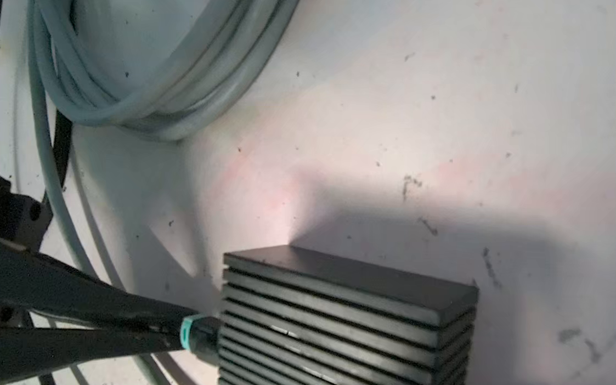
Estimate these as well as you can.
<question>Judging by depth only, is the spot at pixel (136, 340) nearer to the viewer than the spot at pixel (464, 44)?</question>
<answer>no</answer>
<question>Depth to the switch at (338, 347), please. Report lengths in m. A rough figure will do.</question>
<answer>About 0.08 m.</answer>
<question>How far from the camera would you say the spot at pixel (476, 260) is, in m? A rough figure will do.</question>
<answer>Roughly 0.09 m from the viewpoint.</answer>
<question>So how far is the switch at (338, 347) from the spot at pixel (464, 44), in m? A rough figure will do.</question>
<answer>That's roughly 0.08 m.</answer>
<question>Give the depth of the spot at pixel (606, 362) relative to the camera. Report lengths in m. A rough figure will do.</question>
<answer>Depth: 0.07 m.</answer>
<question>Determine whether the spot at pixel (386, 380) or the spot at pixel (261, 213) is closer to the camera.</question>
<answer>The spot at pixel (386, 380), by the look of it.</answer>
